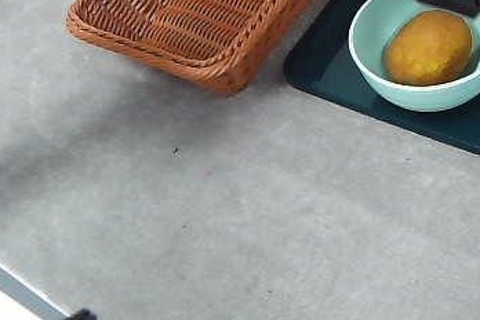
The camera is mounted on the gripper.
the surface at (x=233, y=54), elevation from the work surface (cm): 6
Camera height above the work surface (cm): 39
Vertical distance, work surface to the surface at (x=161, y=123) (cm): 0
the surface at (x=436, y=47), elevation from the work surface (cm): 5
